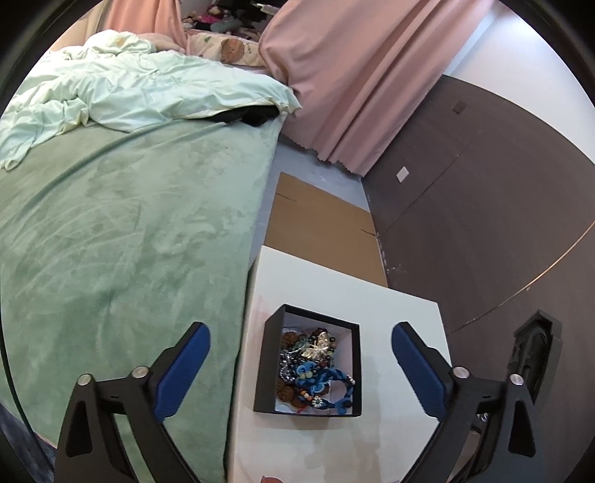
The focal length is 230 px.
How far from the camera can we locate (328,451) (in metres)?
0.207

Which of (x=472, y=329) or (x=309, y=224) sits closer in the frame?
(x=472, y=329)

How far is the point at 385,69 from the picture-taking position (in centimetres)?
100.0

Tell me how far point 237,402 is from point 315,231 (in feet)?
3.303

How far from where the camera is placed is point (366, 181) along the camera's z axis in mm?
1718

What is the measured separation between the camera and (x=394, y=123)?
4.335 ft

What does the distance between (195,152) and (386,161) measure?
4.860 ft

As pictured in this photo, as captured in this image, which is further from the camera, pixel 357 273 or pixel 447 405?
pixel 357 273

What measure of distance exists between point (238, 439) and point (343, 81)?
164.9 centimetres

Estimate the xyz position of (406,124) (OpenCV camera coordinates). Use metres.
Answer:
(0.798, -1.003, 1.366)

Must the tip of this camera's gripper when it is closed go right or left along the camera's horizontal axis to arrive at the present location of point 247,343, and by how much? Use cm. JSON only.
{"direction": "left", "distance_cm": 6.2}

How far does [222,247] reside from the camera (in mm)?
319

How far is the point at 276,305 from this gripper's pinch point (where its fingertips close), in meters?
0.178

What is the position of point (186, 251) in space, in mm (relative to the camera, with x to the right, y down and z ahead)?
(-153, -9, 285)

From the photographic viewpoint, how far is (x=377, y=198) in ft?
4.989

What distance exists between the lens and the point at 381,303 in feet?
1.318

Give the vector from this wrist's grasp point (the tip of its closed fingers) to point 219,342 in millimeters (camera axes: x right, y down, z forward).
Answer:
(-93, 63, 113)

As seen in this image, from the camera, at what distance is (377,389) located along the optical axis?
0.955 ft

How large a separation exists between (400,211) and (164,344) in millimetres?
1331

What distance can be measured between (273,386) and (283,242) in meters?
0.848

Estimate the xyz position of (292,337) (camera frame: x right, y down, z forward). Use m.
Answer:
(-0.009, 0.097, 0.266)

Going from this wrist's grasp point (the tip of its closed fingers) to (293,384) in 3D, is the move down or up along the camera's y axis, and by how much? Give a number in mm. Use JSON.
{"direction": "down", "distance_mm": 103}

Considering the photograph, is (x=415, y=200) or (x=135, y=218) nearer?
(x=135, y=218)

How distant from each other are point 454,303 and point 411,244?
425mm

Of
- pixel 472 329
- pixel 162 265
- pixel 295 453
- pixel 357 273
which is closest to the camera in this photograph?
pixel 295 453

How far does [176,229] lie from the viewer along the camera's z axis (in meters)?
0.296

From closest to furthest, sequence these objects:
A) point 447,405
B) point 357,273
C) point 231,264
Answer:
point 447,405 → point 231,264 → point 357,273
